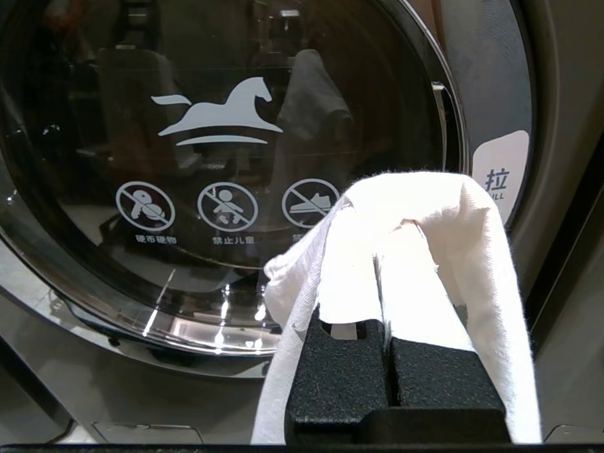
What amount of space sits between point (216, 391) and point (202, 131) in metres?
0.378

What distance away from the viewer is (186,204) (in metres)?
0.383

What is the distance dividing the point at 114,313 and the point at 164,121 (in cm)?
23.9

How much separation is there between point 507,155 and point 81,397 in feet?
2.057

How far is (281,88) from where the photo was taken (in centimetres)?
31.6

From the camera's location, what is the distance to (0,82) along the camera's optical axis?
0.318 meters

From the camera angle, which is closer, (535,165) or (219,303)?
(535,165)

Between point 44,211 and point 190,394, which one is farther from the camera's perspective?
point 190,394

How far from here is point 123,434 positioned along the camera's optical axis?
672mm

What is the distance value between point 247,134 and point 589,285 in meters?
0.402

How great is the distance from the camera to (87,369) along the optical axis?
21.57 inches

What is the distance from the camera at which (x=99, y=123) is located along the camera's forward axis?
340 mm

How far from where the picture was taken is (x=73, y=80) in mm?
318

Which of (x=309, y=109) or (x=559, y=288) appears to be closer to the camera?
(x=309, y=109)

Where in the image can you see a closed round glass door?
[208,170]

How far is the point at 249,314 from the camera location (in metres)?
0.474

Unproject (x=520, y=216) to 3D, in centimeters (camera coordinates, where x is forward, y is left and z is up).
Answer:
(37.9, -20.9, 0.9)

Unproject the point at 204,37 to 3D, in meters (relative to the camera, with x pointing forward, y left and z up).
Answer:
(0.295, 0.067, 0.133)

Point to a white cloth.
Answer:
(485,264)
